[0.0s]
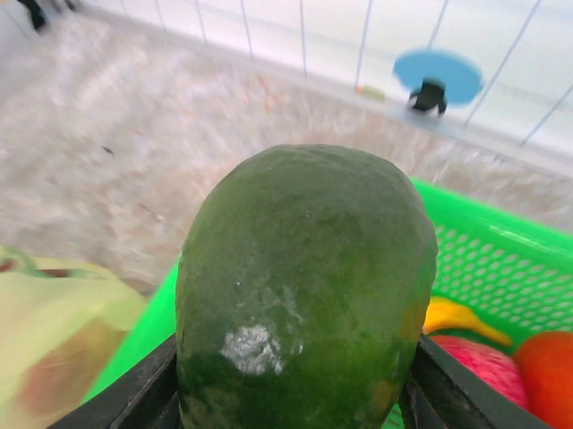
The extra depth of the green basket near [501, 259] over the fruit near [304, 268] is 16 cm.
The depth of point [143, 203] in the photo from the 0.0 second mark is 35 cm.
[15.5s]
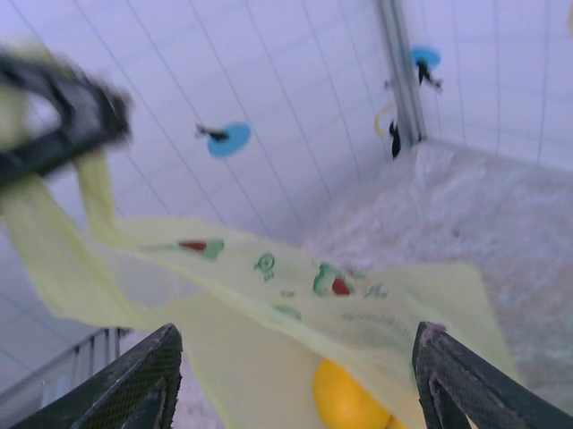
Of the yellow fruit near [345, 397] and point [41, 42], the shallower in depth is the yellow fruit near [345, 397].
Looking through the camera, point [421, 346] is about 9 cm away.
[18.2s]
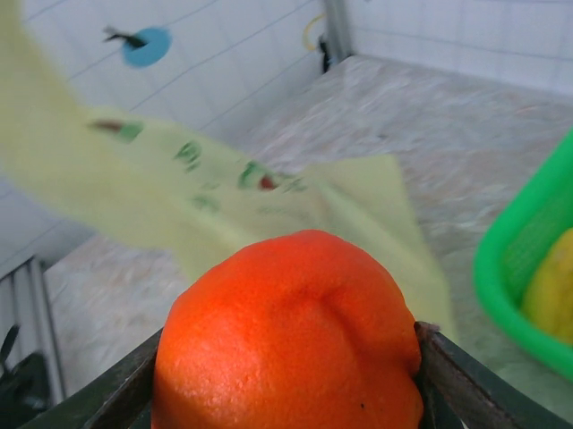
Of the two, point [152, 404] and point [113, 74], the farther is point [113, 74].
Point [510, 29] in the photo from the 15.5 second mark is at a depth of 49 cm.
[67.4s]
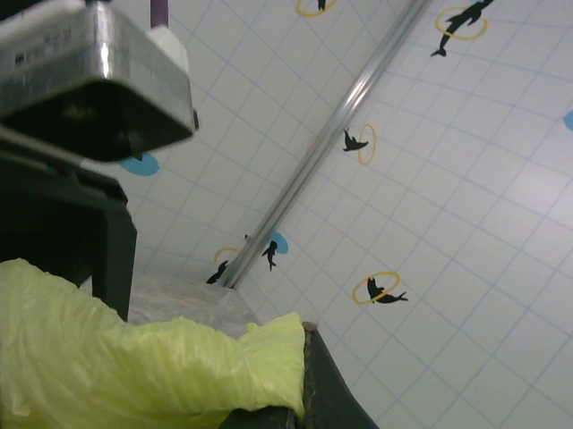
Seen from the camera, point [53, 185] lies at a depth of 13 cm.
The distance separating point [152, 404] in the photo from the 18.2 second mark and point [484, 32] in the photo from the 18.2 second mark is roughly 64 cm.
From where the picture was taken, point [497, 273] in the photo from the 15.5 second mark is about 43 cm away.
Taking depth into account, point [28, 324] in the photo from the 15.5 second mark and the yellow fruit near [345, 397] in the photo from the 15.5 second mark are 57 cm apart.
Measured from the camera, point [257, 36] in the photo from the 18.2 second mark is 66 cm away.
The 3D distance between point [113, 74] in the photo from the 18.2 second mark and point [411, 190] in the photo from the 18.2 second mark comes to 48 cm.
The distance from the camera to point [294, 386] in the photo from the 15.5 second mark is 40 cm.
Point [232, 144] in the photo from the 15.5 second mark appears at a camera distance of 63 cm.
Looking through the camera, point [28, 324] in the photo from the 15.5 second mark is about 59 cm away.
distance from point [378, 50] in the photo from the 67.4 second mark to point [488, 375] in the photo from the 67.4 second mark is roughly 74 cm
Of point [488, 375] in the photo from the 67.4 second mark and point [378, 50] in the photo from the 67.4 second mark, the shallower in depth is point [488, 375] in the photo from the 67.4 second mark.
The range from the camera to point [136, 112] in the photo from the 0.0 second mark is 41 cm.
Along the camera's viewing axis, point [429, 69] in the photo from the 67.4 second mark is 79 cm out.
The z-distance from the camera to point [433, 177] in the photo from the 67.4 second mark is 71 cm.
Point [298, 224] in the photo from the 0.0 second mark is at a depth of 6 cm.
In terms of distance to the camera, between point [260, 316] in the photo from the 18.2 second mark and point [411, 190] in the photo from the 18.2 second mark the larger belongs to point [411, 190] in the photo from the 18.2 second mark.
